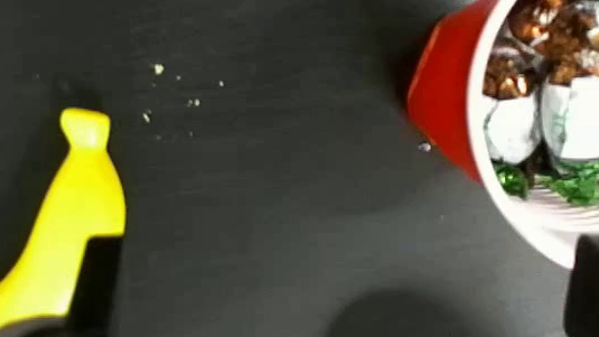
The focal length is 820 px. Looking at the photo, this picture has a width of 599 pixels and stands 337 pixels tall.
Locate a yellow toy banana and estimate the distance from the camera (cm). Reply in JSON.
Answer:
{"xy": [50, 249], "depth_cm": 25.4}

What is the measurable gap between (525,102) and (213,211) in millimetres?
116

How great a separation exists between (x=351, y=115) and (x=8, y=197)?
0.12 metres

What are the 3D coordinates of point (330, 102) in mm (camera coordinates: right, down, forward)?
(10, -22, 278)

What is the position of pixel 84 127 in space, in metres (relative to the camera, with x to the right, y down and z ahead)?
(-0.069, -0.013, 0.256)

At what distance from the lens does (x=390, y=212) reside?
0.947 feet

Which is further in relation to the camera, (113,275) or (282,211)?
(282,211)

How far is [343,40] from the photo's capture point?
0.898ft

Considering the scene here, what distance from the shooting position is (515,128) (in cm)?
20.9

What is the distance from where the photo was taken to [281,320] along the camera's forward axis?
293 millimetres

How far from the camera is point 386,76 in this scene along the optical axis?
27.8 cm

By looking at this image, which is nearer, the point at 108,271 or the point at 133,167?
the point at 108,271

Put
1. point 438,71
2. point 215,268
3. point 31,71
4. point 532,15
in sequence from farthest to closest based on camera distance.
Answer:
point 215,268
point 31,71
point 438,71
point 532,15

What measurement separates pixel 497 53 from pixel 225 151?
0.333 ft

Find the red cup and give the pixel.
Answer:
(454, 86)

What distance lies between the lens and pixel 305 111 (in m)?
0.28

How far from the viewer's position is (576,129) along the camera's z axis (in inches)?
7.89

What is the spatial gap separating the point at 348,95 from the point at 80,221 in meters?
0.10

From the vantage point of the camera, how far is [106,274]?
13.4cm
